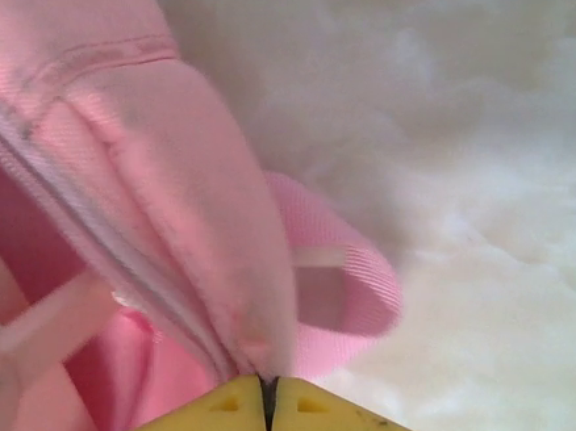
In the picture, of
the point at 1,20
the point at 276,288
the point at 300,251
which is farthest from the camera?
the point at 300,251

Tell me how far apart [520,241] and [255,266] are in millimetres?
88

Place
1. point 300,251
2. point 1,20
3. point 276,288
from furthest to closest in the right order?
point 300,251, point 276,288, point 1,20

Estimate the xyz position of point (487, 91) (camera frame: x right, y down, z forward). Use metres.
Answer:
(0.057, -0.036, 0.151)

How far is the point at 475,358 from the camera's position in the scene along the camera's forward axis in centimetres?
15.6

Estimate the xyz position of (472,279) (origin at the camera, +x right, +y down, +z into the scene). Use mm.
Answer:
(55, 19, 155)

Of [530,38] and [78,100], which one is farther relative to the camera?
[530,38]

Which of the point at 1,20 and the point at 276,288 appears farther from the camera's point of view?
the point at 276,288

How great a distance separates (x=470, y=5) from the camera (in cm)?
15.1

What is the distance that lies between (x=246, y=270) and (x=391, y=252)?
7.2 cm

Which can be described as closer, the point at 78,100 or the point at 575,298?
the point at 78,100

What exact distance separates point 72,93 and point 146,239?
2.8cm

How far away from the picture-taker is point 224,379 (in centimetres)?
9.7

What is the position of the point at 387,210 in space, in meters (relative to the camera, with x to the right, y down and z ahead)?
(0.030, -0.001, 0.160)

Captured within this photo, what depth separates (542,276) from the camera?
15.0 centimetres

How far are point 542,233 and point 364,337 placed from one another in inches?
2.32

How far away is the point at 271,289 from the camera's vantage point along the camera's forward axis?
10.5cm

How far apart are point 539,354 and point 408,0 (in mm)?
111

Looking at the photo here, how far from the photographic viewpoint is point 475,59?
0.151 meters

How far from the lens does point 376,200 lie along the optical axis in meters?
0.161

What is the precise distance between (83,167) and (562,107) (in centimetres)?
12.8

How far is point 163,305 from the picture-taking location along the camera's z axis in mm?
94

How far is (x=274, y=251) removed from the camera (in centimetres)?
11.0
